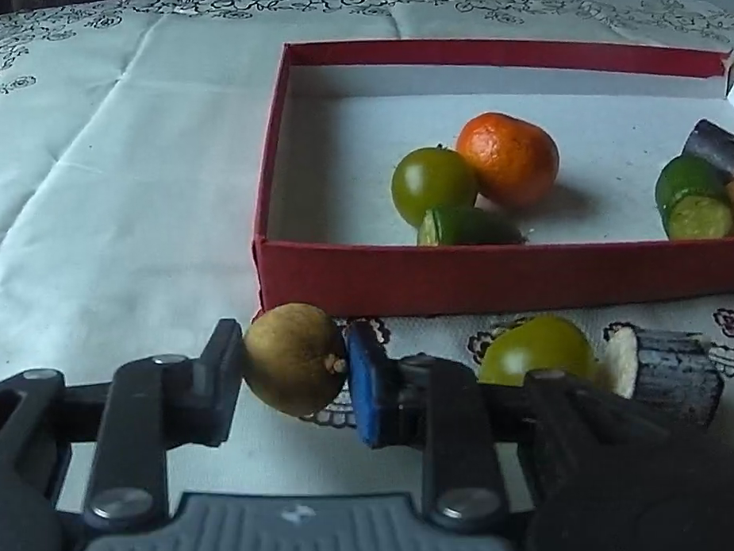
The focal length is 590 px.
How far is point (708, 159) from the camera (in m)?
0.239
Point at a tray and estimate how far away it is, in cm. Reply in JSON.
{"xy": [351, 107], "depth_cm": 33.7}
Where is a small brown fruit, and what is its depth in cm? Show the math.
Pixel: (293, 344)
Opposite edges: (293, 303), (296, 416)
Span in the image = √((296 − 293)² + (416 − 303)²) = 113 px
True span ≈ 2.8 cm
Distance from the camera = focal length × true span ÷ span in the image = 590 × 2.8 ÷ 113 = 14.6 cm
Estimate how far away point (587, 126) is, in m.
0.311
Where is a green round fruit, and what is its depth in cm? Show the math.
Pixel: (430, 179)
Opposite edges: (393, 198), (469, 166)
Span in the image = √((469 − 393)² + (198 − 166)²) = 82 px
True span ≈ 3.3 cm
Distance from the camera = focal length × true span ÷ span in the image = 590 × 3.3 ÷ 82 = 23.7 cm
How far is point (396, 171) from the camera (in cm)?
23.3
